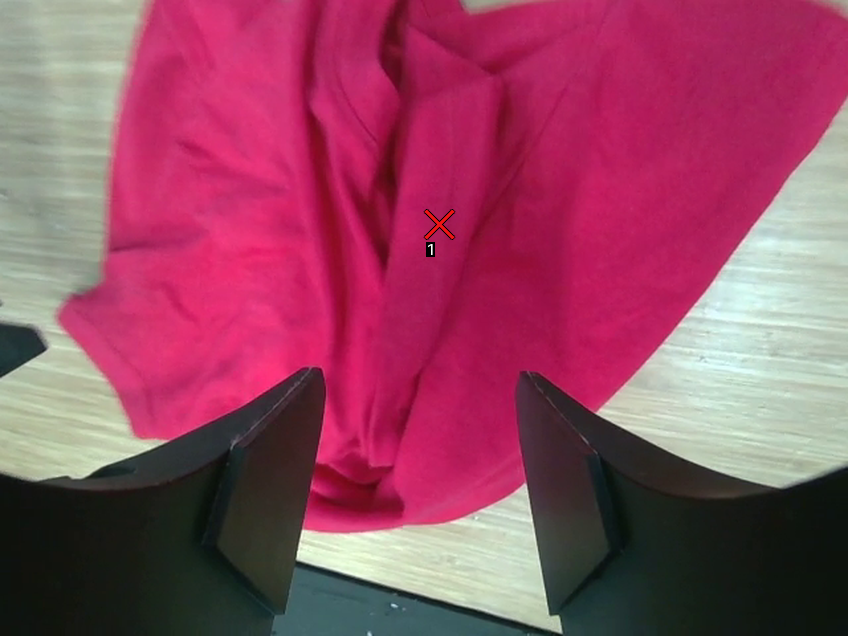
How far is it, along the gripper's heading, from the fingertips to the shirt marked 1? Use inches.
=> Roughly 2.6 inches.
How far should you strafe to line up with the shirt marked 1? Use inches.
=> I'd say 0.3 inches right.
